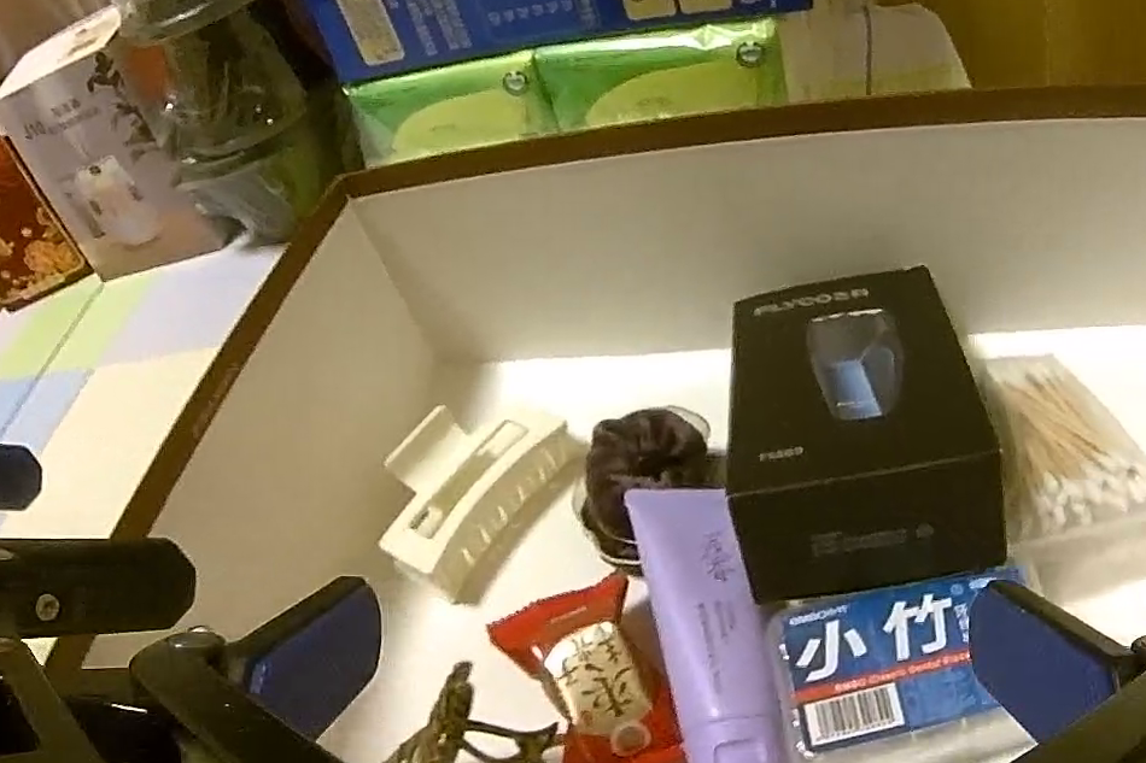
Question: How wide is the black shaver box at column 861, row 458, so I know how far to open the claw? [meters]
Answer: 0.077 metres

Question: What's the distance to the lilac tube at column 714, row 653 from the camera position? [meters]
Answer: 0.263 metres

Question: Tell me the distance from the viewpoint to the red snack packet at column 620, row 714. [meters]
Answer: 0.265 metres

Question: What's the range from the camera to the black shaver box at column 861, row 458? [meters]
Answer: 0.249 metres

